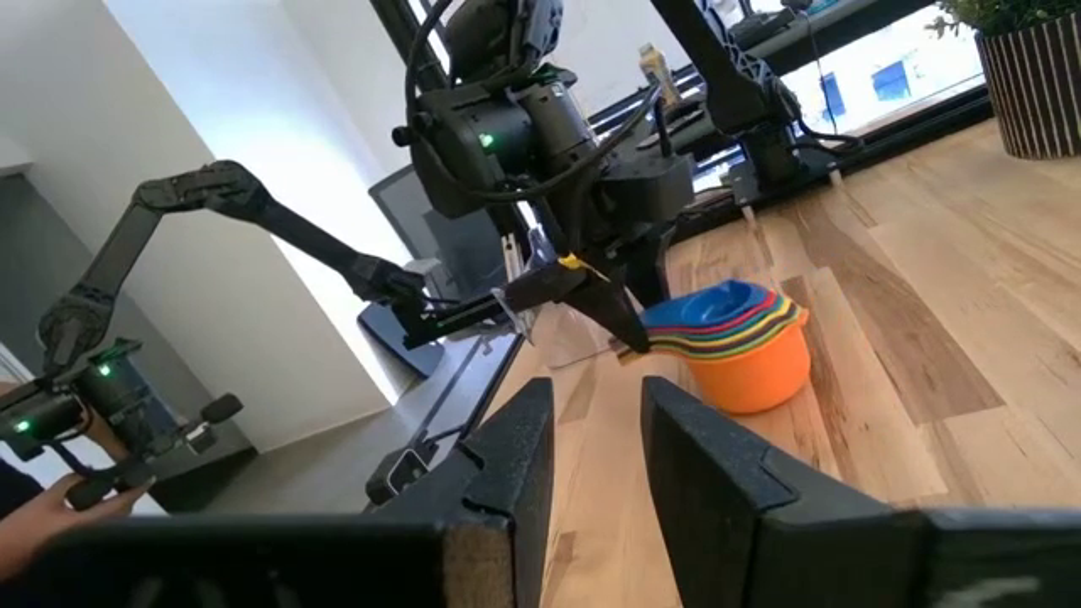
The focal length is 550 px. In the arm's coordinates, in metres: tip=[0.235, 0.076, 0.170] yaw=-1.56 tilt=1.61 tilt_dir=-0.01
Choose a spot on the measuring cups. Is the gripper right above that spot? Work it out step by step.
Measuring cups: pixel (740, 343)
Spot straight below the gripper: below the picture
Offset right in the picture ≈ 0.059 m
Offset up in the picture ≈ 0.222 m
Picture right, in the arm's axes = (cos(yaw), sin(yaw)) = (cos(-1.56), sin(-1.56)) = (0.011, -1.000)
Picture up, in the arm's axes = (-sin(yaw), cos(yaw)) = (1.000, 0.011)
Move = offset right × picture right + offset up × picture up = 0.059 × (0.011, -1.000) + 0.222 × (1.000, 0.011) = (0.223, -0.057) m
Goal = tip + move = (0.235, 0.076) + (0.223, -0.057) = (0.458, 0.019) m
Distance to move = √(0.223² + (-0.057)²) = 0.230 m
Lined up (within 0.02 m)? 0.230 ≥ 0.02, so no
